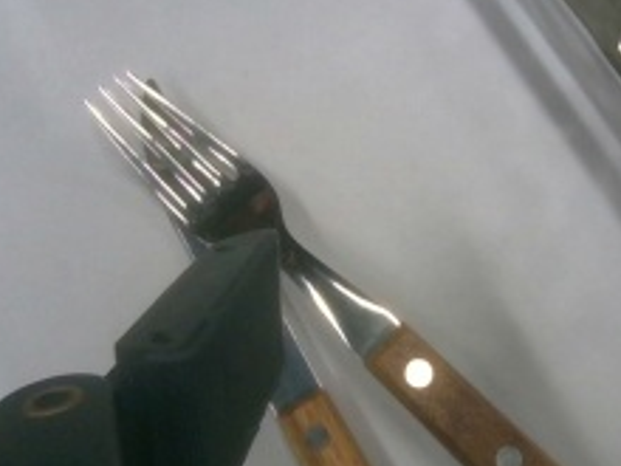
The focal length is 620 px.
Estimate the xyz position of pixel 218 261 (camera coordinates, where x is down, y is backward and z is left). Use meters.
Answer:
(0.004, -0.090, 0.012)

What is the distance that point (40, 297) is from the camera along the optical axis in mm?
181

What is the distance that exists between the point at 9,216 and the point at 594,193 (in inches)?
6.49

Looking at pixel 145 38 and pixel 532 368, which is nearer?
pixel 532 368

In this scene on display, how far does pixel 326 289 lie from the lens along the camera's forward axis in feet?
0.492

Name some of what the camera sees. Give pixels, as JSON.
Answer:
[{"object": "wooden-handled fork", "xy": [286, 266]}]

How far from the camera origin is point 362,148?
177mm

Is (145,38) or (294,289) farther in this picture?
(145,38)

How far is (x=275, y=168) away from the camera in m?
0.180

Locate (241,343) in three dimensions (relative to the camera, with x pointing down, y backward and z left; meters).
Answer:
(0.014, -0.082, 0.009)

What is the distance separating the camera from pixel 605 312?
15.0 cm

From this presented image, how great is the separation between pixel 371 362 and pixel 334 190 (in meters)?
0.055

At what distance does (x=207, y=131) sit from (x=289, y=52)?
3.5 centimetres

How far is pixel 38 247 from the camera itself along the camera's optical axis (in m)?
0.186

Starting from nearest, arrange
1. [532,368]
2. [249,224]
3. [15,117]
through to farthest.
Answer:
1. [532,368]
2. [249,224]
3. [15,117]

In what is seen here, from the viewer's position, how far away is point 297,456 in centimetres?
14.8

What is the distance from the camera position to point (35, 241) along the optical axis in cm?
18.6

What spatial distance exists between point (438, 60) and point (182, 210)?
87 millimetres
